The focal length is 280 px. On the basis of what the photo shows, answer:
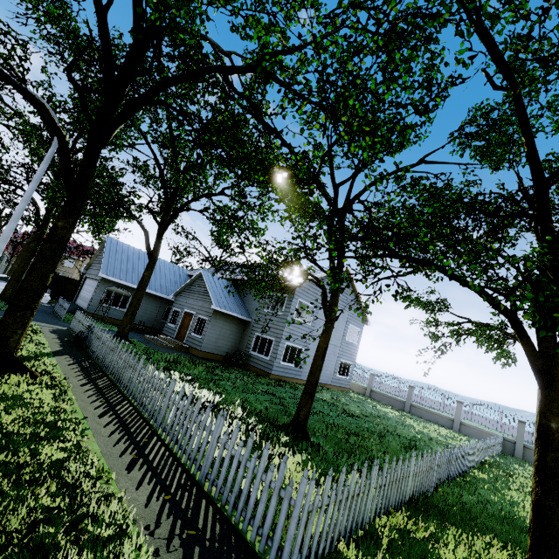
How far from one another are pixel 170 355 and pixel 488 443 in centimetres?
1666

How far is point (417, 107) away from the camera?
2.86 metres

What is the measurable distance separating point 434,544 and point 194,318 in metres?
17.5

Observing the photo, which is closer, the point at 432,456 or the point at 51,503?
the point at 51,503

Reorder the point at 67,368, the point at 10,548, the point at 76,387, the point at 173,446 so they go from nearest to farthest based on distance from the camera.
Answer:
1. the point at 10,548
2. the point at 173,446
3. the point at 76,387
4. the point at 67,368

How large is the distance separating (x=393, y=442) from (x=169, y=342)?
47.9 feet

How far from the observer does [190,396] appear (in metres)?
5.82

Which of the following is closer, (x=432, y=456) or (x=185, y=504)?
(x=185, y=504)

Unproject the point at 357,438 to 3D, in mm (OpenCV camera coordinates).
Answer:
(2712, 5529, 9695)

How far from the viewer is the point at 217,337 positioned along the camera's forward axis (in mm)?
18969

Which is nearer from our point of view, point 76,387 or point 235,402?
point 76,387

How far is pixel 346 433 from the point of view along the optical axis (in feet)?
32.7

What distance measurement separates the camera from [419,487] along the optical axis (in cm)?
668

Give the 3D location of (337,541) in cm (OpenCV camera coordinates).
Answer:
(87, 392, 419)

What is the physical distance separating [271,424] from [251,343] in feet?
36.3

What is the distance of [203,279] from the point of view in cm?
2106

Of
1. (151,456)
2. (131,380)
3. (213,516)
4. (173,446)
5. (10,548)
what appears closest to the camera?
(10,548)

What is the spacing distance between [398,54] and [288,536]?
334 inches

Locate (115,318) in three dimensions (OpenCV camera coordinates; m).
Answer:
(-12.84, 3.05, 21.91)

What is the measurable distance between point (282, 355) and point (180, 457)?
12887mm

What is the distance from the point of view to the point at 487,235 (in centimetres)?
705

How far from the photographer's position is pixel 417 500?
6586mm

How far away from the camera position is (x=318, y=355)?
9055mm
